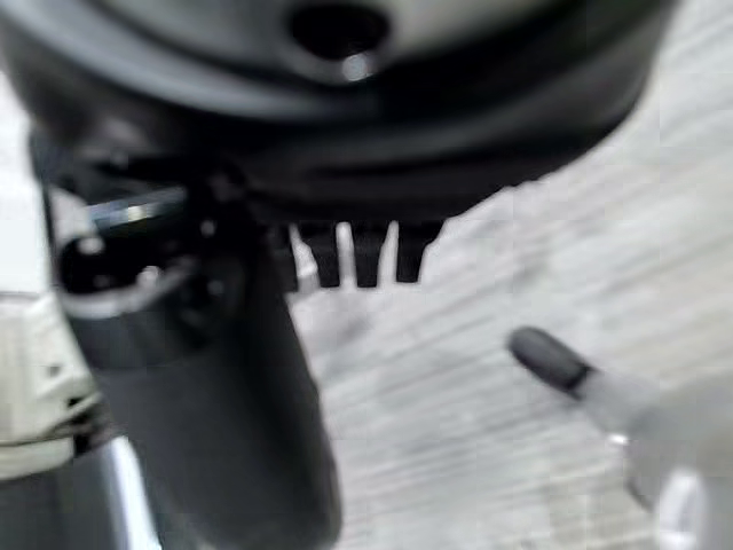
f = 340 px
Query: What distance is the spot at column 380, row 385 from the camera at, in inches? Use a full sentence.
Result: The spot at column 380, row 385 appears at a camera distance of 29.6 inches.
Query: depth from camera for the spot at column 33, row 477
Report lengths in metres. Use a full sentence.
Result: The z-distance from the camera to the spot at column 33, row 477 is 0.812 metres.
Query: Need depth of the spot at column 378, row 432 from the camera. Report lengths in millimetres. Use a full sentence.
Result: Along the camera's viewing axis, the spot at column 378, row 432 is 748 millimetres out.
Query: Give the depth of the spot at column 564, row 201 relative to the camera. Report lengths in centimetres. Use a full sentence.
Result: The spot at column 564, row 201 is at a depth of 60.8 centimetres.
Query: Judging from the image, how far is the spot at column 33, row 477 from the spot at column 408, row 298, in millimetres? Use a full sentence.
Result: The estimated distance from the spot at column 408, row 298 to the spot at column 33, row 477 is 987 millimetres.
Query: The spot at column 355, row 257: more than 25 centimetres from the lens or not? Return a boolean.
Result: False
